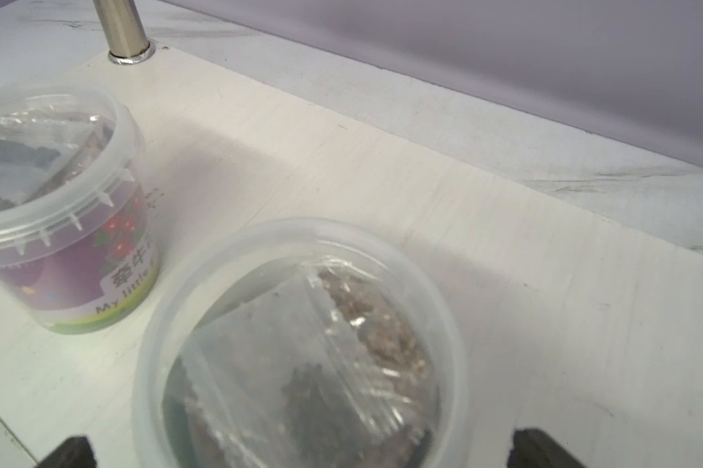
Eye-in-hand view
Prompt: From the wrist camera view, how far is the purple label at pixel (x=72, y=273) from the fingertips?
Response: I'd put it at 92 millimetres.

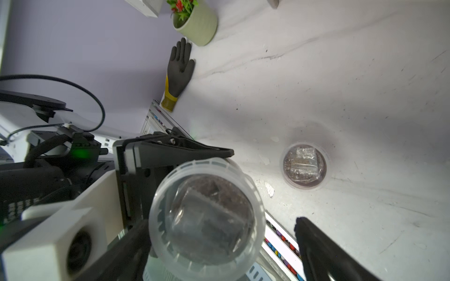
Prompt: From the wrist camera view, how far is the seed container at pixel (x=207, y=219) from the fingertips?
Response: I'd put it at 11 millimetres.

